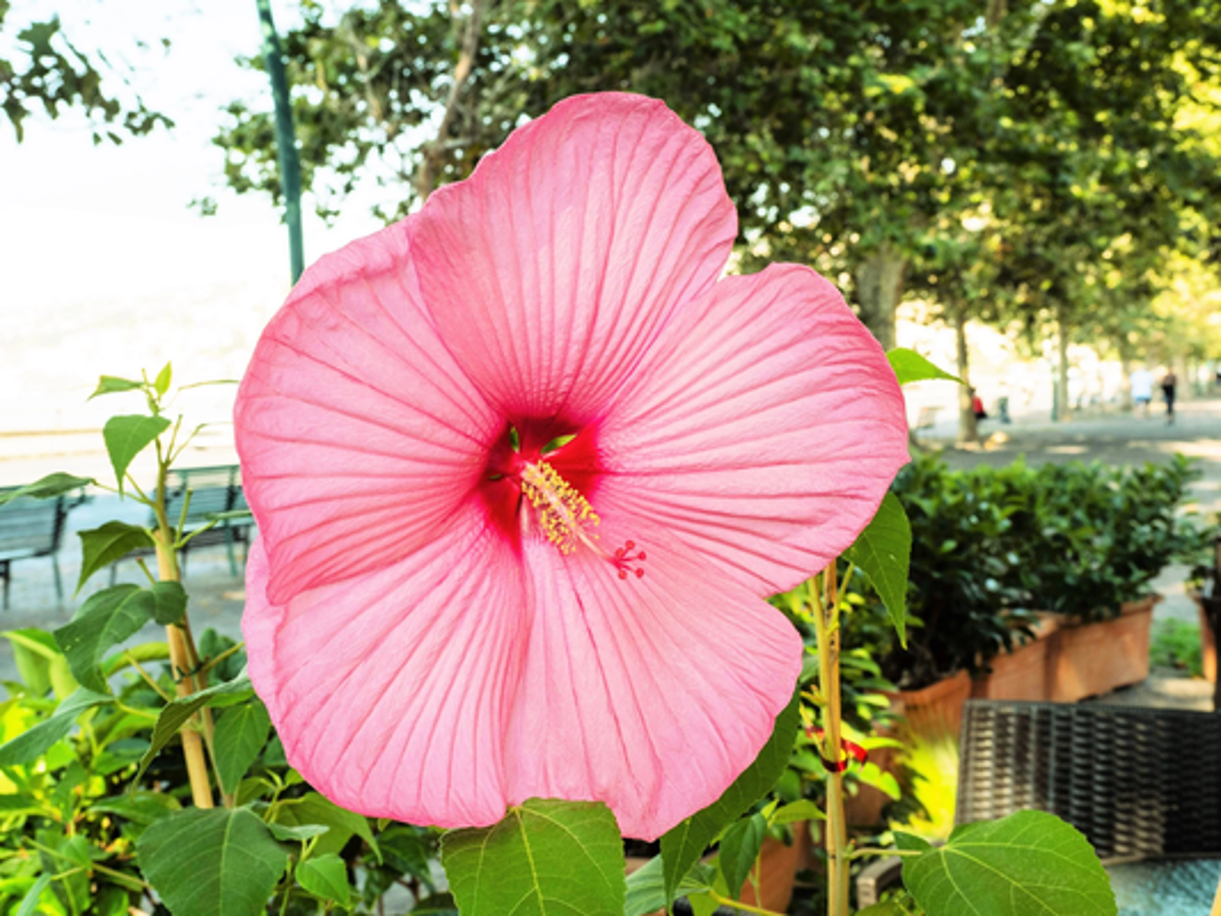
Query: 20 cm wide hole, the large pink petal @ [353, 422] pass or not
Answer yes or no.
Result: Yes.
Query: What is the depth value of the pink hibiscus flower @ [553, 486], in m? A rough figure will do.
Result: About 0.50 m.
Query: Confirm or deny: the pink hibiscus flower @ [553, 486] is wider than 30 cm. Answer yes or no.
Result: No.
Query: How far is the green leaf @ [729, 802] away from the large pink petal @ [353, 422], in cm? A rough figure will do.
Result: About 20 cm.
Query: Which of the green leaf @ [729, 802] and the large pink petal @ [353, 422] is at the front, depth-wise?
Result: The large pink petal.
